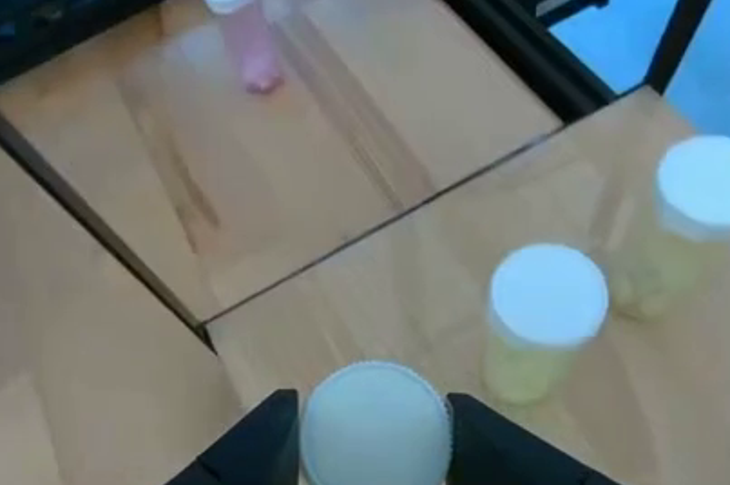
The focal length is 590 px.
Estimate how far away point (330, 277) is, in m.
0.219
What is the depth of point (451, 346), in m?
0.200
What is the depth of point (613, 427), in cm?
18.0
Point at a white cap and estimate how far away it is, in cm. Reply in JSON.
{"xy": [377, 422], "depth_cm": 10.1}
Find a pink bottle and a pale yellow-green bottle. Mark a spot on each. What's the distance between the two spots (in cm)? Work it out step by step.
Pink bottle: at (249, 26), depth ≈ 30.0 cm
Pale yellow-green bottle: at (546, 290), depth ≈ 13.6 cm
Offset in the image plane ≈ 17.0 cm
Depth offset = 30.0 - 13.6 = 16.4 cm
Total distance = √(offset in the image plane² + depth offset²) = √(17.0² + 16.4²) = 23.6 cm
